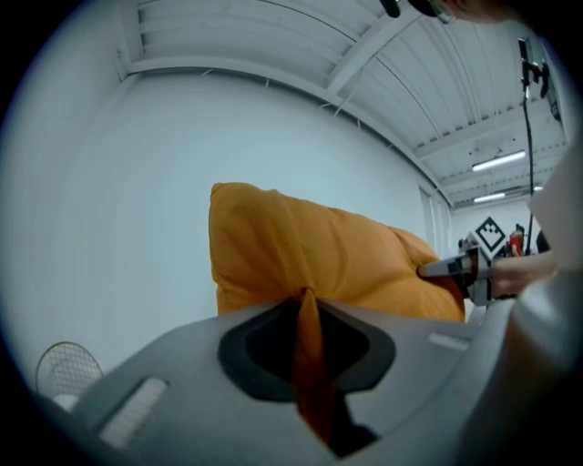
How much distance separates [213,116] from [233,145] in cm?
35.0

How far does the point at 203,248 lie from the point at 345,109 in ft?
6.66

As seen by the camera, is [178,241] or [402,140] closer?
[178,241]

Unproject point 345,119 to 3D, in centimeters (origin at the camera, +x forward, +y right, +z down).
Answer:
(144.6, 65.4, -145.7)

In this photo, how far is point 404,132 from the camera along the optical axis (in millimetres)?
1517

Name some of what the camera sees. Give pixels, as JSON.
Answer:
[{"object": "pillow", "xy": [320, 263]}]

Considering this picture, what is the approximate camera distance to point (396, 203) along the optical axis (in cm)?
166.5

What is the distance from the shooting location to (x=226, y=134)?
2.771ft

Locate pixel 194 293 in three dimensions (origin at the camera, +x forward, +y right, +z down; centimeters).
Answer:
(67.8, -61.1, 38.0)

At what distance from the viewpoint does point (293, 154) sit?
1066 millimetres

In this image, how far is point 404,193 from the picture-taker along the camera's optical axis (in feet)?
5.86

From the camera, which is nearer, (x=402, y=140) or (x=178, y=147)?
(x=178, y=147)

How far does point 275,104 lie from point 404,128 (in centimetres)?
192.9

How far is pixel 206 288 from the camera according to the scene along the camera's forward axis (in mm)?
715

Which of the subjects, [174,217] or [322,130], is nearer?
[174,217]

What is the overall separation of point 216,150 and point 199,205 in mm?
415

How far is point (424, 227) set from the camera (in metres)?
2.04

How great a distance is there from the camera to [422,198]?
2.06 metres
